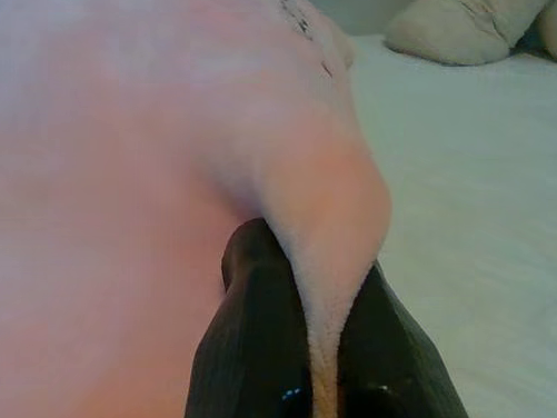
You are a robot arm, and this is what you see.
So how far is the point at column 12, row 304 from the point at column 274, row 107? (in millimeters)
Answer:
71 millimeters
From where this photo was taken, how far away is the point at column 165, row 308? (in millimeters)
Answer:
95 millimeters
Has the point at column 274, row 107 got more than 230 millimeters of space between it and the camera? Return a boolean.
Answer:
false
